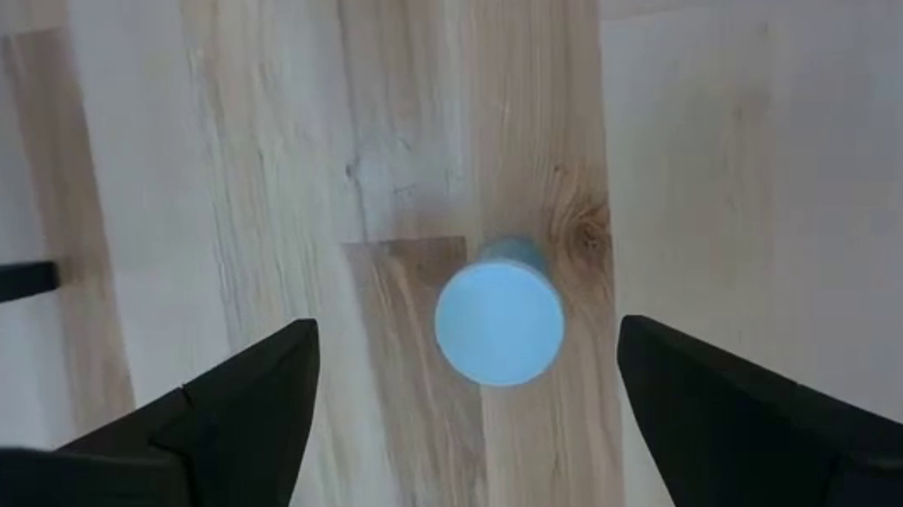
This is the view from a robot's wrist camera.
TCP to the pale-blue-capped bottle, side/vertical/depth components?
0.3 in to the right, 0.1 in up, 0.1 in forward
